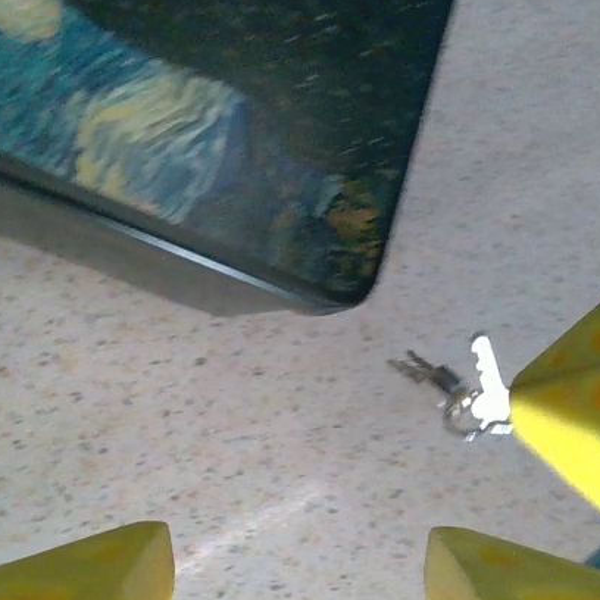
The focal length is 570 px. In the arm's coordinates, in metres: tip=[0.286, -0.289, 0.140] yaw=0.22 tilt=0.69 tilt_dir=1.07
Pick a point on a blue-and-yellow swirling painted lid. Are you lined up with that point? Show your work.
Blue-and-yellow swirling painted lid: pixel (159, 125)
Spot straight below the gripper: (129, 445)
Offset right in the image ≈ -0.012 m, after correcting for the viewing angle (in raw pixels, the point is right of the landing spot)
Offset up in the image ≈ 0.083 m
Image right, in the arm's axes = (cos(yaw), sin(yaw)) = (cos(0.22), sin(0.22)) = (0.976, 0.218)
Image up, in the arm's axes = (-sin(yaw), cos(yaw)) = (-0.218, 0.976)
Move = offset right × image right + offset up × image up = -0.012 × (0.976, 0.218) + 0.083 × (-0.218, 0.976) = (-0.030, 0.078) m
Goal = tip + move = (0.286, -0.289) + (-0.030, 0.078) = (0.256, -0.211) m
Length of the move = √((-0.030)² + 0.078²) = 0.084 m
Lined up (within 0.02 m)? 0.084 ≥ 0.02, so no
